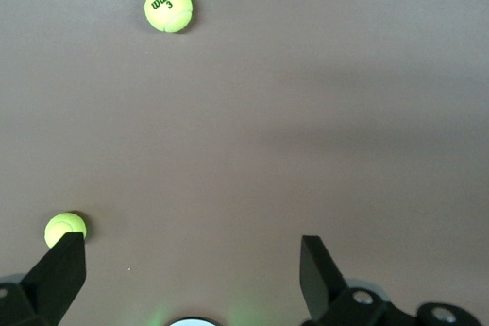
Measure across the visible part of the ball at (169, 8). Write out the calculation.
Actual span: about 6.7 cm
Edges: (144, 8), (192, 8)
Apparent span = 192 - 144 = 48 px
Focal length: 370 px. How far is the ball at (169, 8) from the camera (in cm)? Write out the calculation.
Distance = focal length * actual span / apparent span = 370 * 6.7 / 48 = 51.6 cm
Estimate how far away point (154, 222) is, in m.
0.660
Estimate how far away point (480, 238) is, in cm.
64.2
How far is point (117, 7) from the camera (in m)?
0.572
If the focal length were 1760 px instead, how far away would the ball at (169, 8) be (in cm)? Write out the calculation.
Distance = focal length * actual span / apparent span = 1760 * 6.7 / 48 = 245.7 cm
